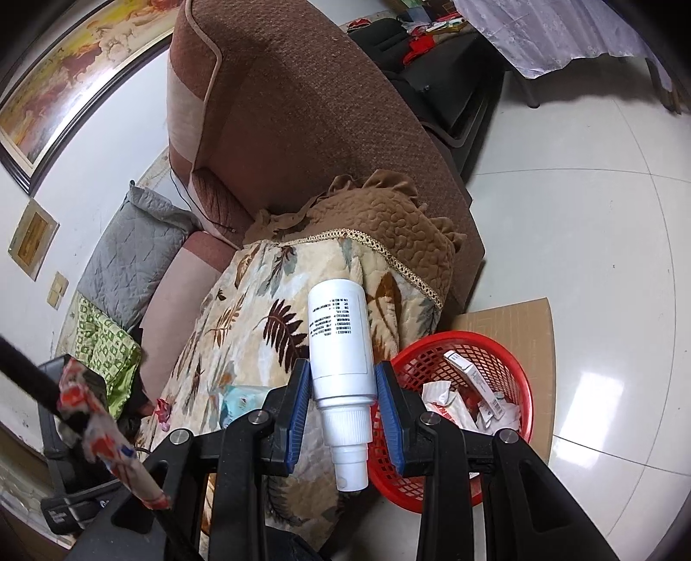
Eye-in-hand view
**I'd like the distance from the camera to the leaf-patterned blanket at column 268, row 311. I need it in cm.**
39.9cm.

**Estimate how far point column 220, row 302 lies from point column 221, row 346 in the physical scene. I need it in cm.**
19.2cm.

**Which is the more distant of point column 238, row 459 and the white spray bottle?**
The white spray bottle.

